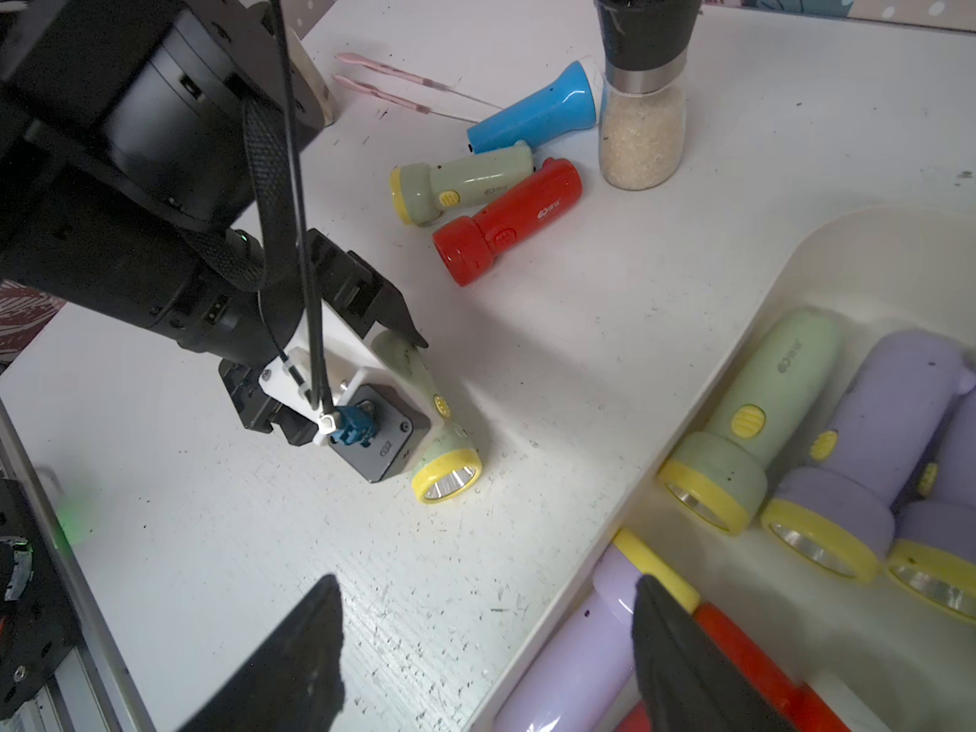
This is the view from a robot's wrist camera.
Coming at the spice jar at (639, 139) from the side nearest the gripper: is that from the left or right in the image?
left
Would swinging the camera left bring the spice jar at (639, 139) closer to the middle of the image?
no
